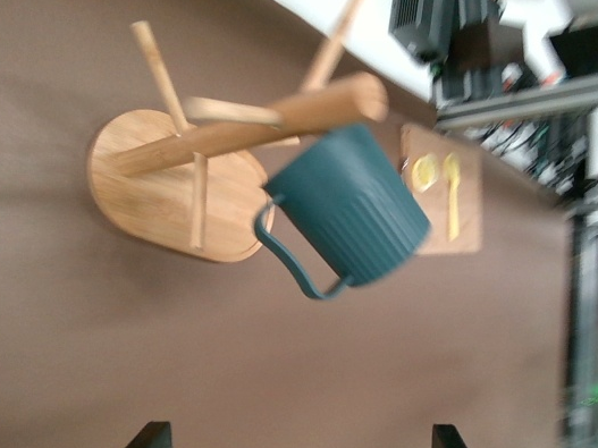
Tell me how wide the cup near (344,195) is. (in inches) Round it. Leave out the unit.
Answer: 4
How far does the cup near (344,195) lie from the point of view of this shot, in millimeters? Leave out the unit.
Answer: 245
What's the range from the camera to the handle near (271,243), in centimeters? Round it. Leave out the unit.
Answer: 28
